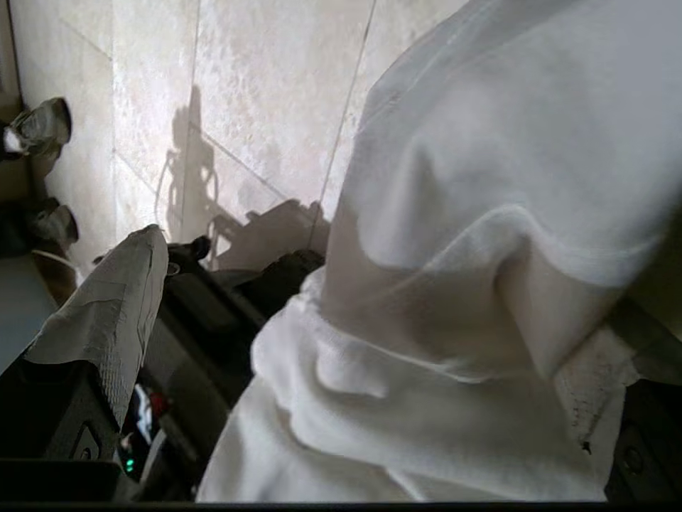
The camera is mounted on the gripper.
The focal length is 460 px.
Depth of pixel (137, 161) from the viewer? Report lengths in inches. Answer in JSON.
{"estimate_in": 39.8}

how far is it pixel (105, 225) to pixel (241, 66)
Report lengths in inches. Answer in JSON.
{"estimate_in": 32.4}

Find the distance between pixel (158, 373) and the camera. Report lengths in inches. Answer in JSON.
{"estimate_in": 19.0}

